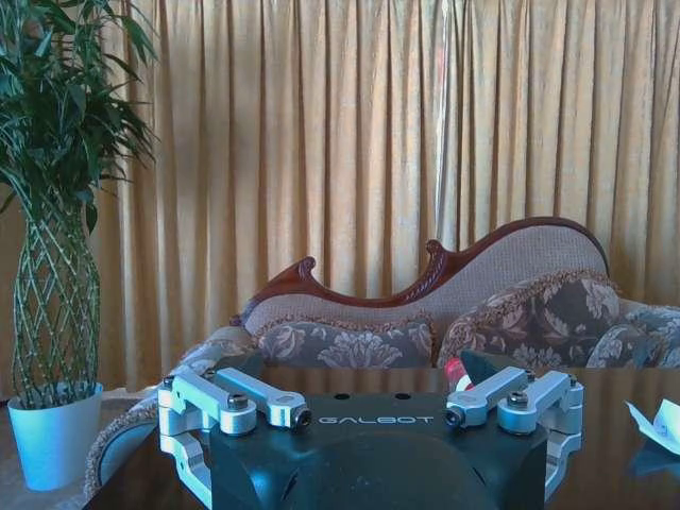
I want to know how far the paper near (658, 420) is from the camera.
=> 1.6 ft
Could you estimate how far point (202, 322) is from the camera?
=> 8.0 ft
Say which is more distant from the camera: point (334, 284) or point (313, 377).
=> Point (334, 284)
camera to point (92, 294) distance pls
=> 5.8 ft
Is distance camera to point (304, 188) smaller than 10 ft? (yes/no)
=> Yes
